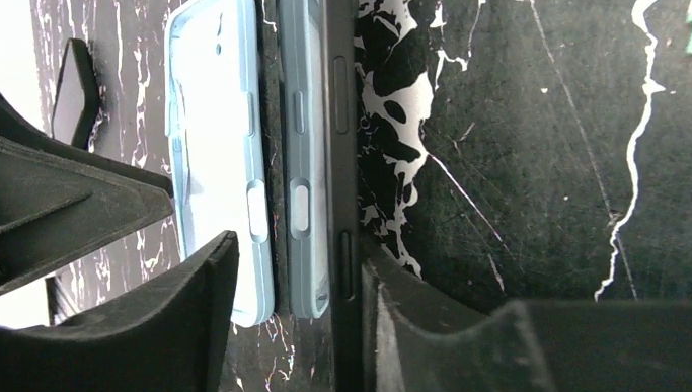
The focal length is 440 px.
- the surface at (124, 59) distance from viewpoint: 0.301 meters
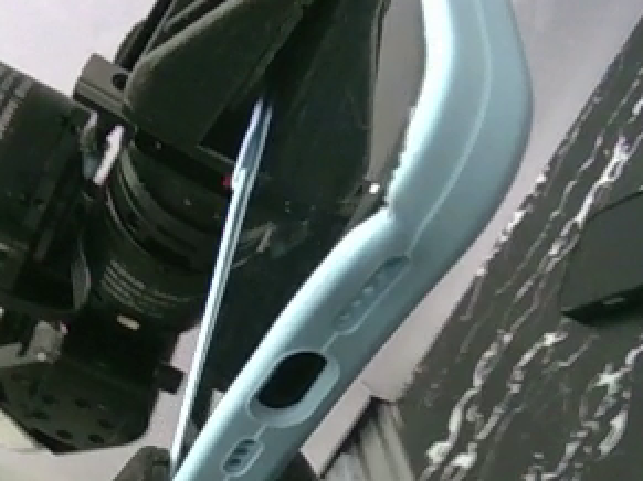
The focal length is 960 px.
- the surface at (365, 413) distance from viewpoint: 0.841 meters
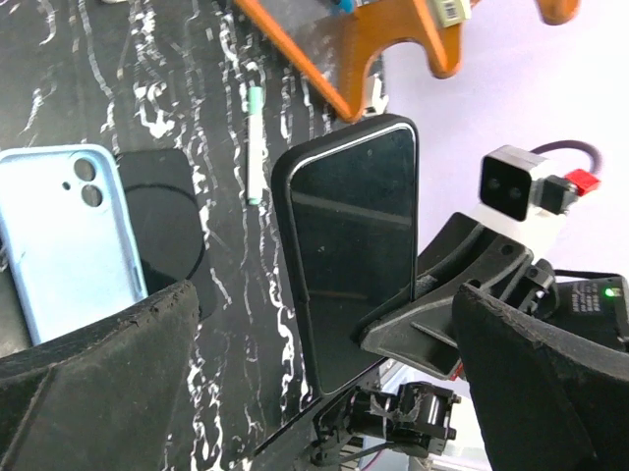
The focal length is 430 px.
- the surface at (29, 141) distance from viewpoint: 0.263 meters
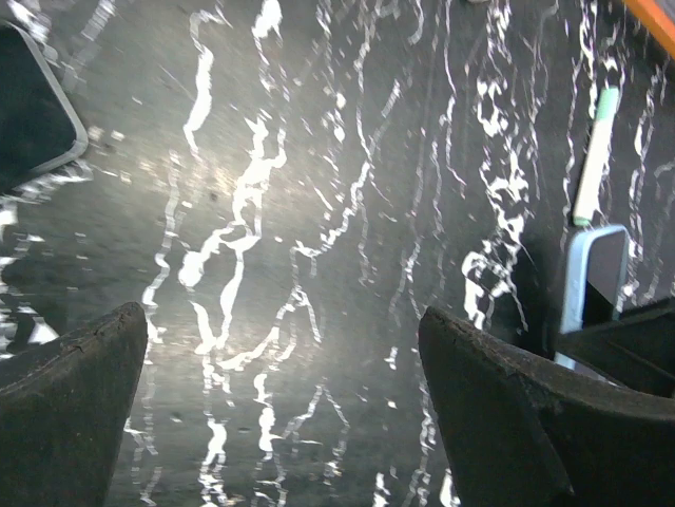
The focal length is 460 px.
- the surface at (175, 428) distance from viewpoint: 0.266 meters
